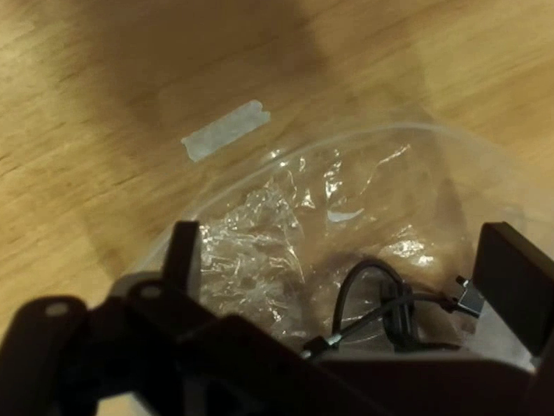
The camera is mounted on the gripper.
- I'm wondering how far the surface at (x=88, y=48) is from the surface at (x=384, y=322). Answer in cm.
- about 20.6 cm
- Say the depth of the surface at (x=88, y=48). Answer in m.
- about 0.212 m
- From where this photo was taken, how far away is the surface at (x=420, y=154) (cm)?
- about 26.9 cm
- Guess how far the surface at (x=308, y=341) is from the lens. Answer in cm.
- about 29.3 cm
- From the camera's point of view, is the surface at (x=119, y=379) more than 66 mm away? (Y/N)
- Y
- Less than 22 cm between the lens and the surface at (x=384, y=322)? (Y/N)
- N
